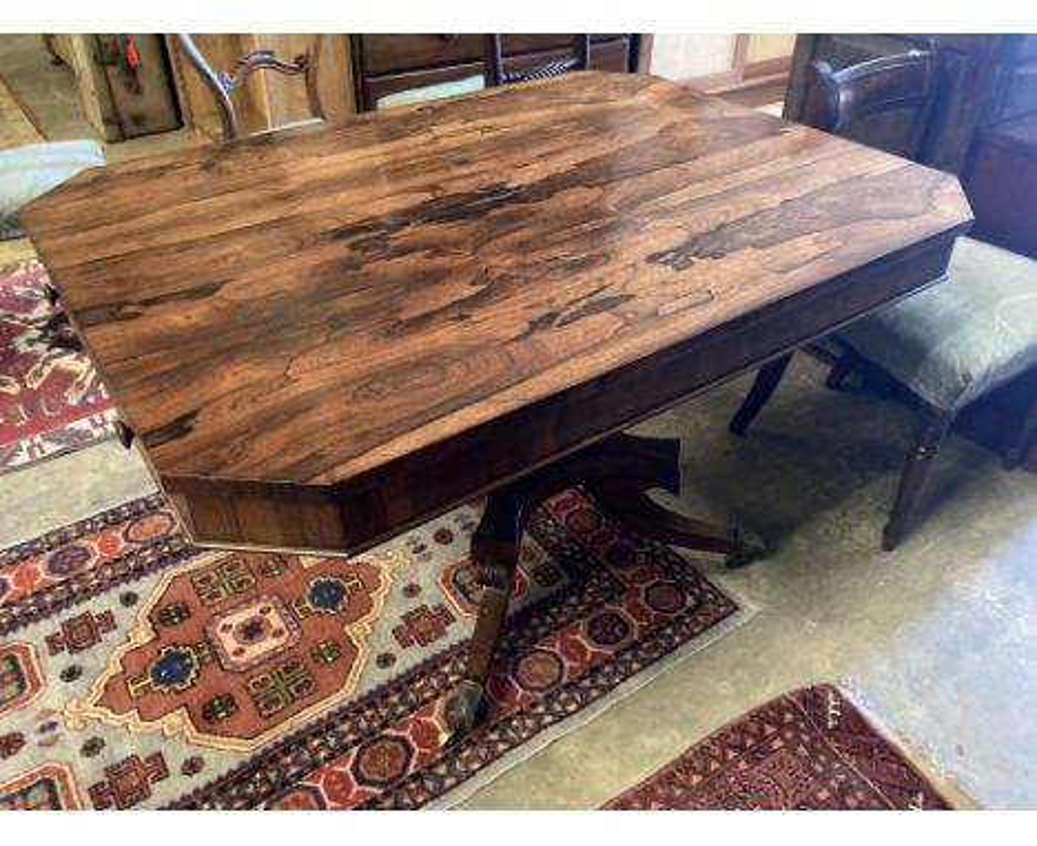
Q1. How far from the patterned oriental rug at (787, 765) is the dark wood sideboard at (464, 58)?
1. 17.9 feet
2. 8.4 feet
3. 4.0 feet
A1. 2

Q2. How far is the table apron at (535, 424) from the mahogany furniture at (470, 304)?
1. 1.7 feet
2. 0.8 feet
3. 3.7 feet
A2. 2

Q3. Please identify which of the mahogany furniture at (470, 304) and pixel (840, 494) is nearest the camera.
1. the mahogany furniture at (470, 304)
2. pixel (840, 494)
A3. 1

Q4. What distance is the table apron at (535, 424) from the camera at?
1. 5.9 feet
2. 2.8 feet
A4. 1

